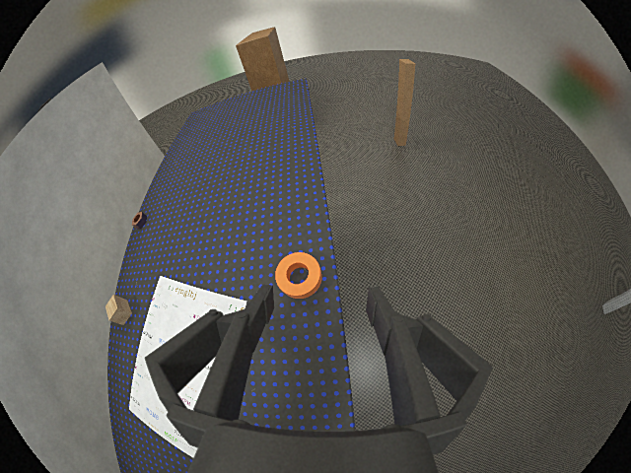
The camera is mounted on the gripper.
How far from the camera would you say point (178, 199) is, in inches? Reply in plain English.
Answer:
Along the camera's viewing axis, point (178, 199) is 18.0 in out.
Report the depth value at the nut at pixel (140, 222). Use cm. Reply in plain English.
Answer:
The nut at pixel (140, 222) appears at a camera distance of 42.9 cm.
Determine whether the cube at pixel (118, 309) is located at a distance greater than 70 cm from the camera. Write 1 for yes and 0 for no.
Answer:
0
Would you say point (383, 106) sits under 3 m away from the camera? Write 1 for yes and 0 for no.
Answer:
1
